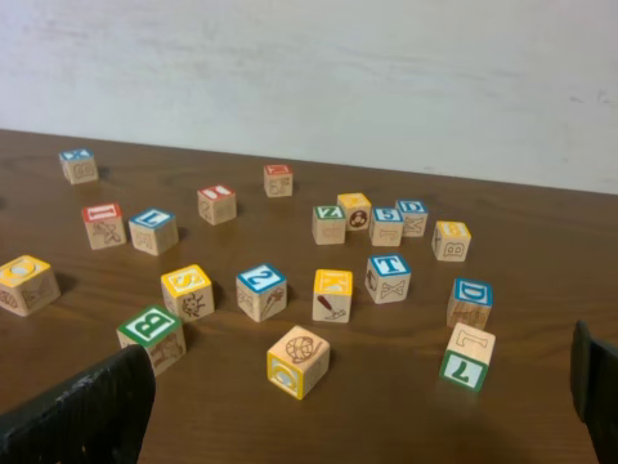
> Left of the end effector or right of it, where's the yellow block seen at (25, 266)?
left
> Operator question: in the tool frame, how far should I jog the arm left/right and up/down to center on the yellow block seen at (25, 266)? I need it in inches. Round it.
10 inches to the left, then 3 inches down
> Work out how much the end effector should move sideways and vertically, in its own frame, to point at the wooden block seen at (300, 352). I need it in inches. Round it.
2 inches to the left, then 4 inches down
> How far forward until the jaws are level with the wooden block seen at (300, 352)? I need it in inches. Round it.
6 inches
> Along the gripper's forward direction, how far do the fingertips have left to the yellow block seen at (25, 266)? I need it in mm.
199 millimetres
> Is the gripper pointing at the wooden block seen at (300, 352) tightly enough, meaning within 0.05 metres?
nope
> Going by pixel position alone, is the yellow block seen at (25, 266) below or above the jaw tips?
above
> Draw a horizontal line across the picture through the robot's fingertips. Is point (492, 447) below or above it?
below
